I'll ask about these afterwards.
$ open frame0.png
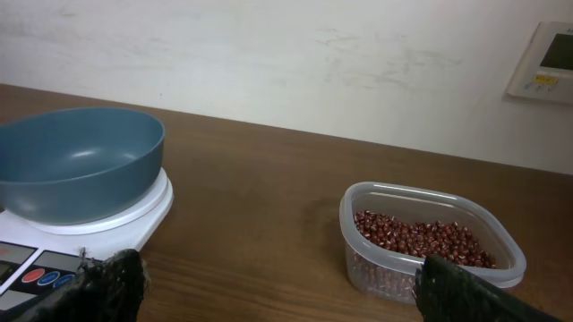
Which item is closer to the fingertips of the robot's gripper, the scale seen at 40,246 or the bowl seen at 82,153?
The scale.
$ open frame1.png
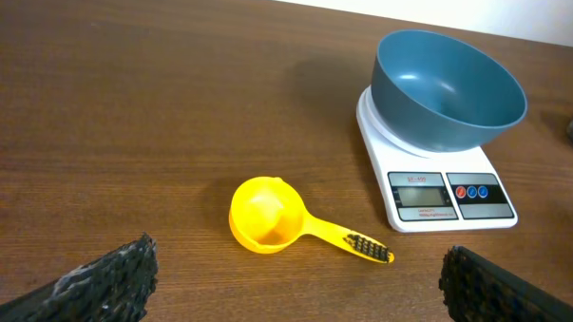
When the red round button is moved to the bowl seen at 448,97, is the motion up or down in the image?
Up.
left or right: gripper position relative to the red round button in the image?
Left.
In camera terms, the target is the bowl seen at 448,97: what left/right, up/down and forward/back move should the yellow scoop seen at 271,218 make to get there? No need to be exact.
221 mm right, 133 mm up, 122 mm forward.
